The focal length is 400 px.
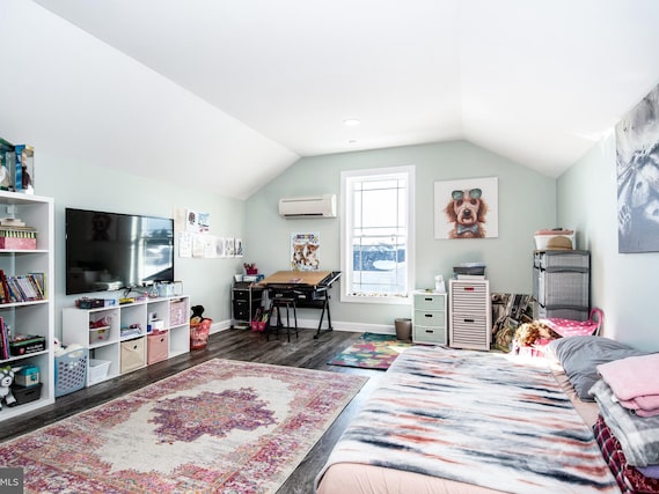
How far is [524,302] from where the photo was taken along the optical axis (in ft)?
16.8

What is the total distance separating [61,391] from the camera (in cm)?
322

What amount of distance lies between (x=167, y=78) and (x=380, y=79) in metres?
1.80

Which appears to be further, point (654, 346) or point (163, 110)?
point (163, 110)

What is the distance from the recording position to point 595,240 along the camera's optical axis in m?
3.48

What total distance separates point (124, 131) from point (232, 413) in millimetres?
2732

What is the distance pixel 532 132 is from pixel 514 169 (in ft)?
4.76

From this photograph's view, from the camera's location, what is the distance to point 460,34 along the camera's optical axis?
272 centimetres

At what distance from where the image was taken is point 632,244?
2583 millimetres

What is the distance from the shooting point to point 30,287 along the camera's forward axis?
3031 millimetres

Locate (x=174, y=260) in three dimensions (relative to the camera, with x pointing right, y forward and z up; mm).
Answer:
(-1952, 4989, -175)

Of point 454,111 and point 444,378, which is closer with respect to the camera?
point 444,378

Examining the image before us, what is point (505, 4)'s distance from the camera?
2138 millimetres

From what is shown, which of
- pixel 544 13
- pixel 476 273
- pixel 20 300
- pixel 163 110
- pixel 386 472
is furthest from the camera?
pixel 476 273

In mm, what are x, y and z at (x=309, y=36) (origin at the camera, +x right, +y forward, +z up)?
(-136, 2729, 1428)

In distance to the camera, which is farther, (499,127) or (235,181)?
(235,181)

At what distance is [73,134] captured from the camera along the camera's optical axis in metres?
3.45

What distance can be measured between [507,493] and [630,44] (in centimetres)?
213

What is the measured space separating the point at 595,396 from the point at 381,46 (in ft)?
8.13

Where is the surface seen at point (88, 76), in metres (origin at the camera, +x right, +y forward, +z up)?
(-1.83, 2.98, 1.29)

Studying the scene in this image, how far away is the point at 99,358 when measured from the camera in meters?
3.85

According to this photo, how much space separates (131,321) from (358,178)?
142 inches

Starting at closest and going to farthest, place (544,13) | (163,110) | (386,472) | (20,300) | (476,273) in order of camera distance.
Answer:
1. (386,472)
2. (544,13)
3. (20,300)
4. (163,110)
5. (476,273)
